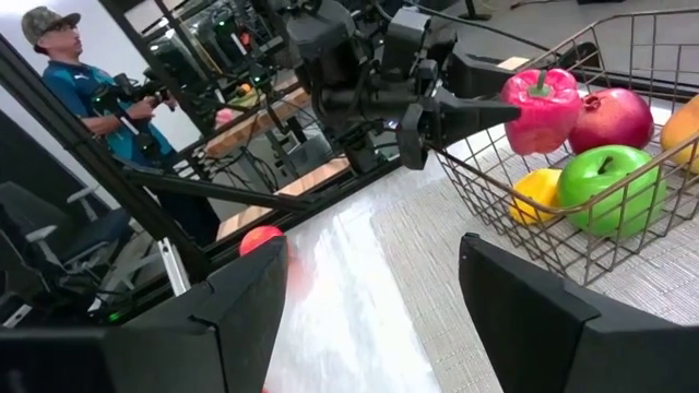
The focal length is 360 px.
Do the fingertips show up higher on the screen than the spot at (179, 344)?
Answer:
yes
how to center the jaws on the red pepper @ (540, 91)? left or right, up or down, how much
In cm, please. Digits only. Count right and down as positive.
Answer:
(16.9, -2.9)
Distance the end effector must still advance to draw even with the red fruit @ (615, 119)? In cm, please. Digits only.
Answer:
26.9
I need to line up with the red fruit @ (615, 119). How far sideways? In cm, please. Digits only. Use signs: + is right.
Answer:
26.6
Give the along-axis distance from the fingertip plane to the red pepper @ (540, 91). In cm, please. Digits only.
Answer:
24.4
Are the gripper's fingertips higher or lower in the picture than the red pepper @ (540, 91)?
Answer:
lower
